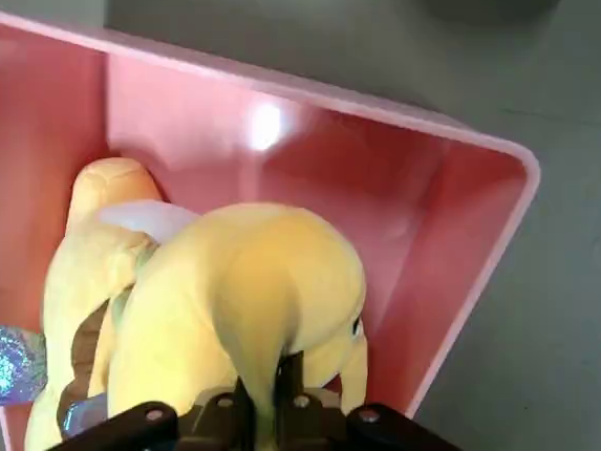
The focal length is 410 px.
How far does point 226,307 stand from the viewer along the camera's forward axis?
0.425 ft

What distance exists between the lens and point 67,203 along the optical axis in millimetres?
256

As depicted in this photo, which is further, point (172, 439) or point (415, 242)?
point (415, 242)

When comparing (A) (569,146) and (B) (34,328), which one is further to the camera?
(B) (34,328)

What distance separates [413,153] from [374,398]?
0.521 ft

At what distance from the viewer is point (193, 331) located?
0.443 feet

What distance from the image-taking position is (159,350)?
141mm

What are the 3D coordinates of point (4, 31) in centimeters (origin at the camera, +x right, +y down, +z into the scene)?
(-13.1, -8.6, 18.1)

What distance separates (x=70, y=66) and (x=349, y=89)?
157 millimetres

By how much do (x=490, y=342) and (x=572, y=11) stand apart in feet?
0.694

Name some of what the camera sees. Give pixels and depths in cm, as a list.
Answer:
- yellow plush (242, 317): 12.7 cm

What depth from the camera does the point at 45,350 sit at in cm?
20.7

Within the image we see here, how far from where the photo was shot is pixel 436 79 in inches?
9.06

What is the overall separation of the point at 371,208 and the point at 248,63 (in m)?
0.117

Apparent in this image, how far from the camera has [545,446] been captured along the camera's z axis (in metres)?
0.325

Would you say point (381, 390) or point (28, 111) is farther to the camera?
point (381, 390)

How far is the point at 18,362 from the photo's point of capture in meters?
0.200

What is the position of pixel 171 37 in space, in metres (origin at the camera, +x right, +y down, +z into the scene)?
(-0.077, -0.112, 0.244)
